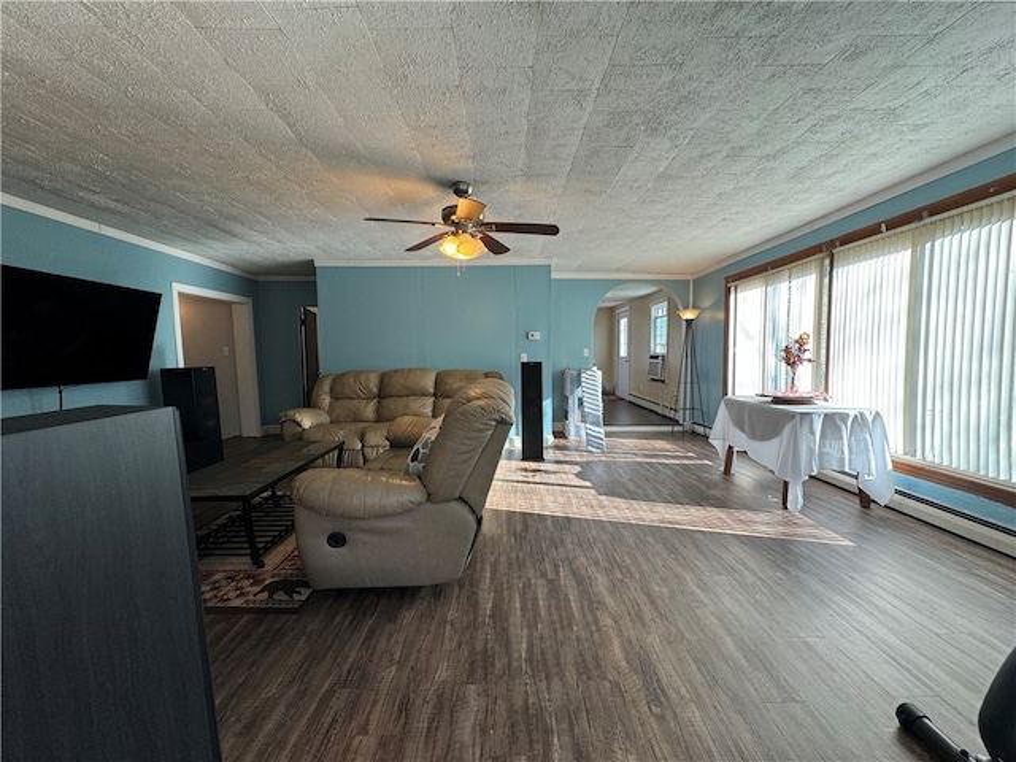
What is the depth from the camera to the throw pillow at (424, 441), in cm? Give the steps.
Opposite edges: (442, 414), (414, 475)
Actual size parallel to the image plane ~ 34.5 cm
Size in the image = sqrt((442 - 414)**2 + (475 - 414)**2) = 67 px
Focal length ~ 420 px
Depth = focal length * actual size / size in the image = 420 * 34.5 / 67 = 216.3 cm
